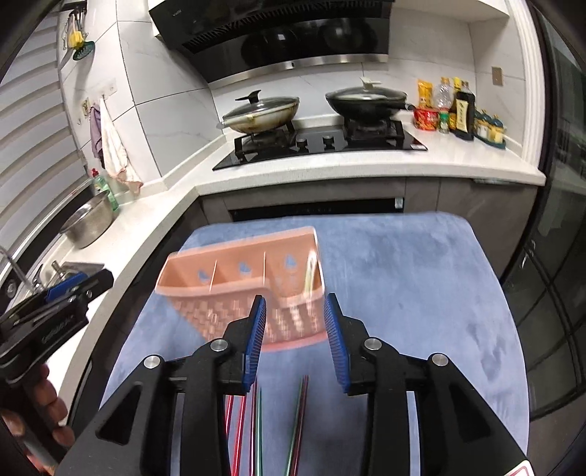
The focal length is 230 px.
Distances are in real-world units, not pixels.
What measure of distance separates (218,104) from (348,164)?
902mm

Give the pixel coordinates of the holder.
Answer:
(242, 278)

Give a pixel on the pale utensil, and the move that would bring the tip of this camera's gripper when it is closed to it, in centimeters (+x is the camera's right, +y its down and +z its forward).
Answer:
(310,271), offset (1.8, -0.6, 14.4)

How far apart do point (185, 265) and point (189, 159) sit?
2.504 feet

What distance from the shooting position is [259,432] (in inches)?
8.18

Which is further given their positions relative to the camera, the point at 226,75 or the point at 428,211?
the point at 226,75

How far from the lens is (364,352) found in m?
0.066

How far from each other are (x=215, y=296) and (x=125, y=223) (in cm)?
65.2

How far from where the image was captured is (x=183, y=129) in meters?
0.798

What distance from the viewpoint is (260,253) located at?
0.265 metres

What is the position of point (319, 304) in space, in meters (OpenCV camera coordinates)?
(0.028, 0.065, 0.248)

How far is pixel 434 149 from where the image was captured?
2.050 ft

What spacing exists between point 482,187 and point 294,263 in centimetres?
71.7

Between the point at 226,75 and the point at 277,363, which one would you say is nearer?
the point at 277,363

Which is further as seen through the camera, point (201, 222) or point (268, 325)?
point (201, 222)

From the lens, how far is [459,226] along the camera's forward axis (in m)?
0.403

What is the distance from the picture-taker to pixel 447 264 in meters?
0.340

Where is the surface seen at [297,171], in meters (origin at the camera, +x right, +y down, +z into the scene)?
(0.008, -0.215, 0.631)

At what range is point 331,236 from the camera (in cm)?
45.5
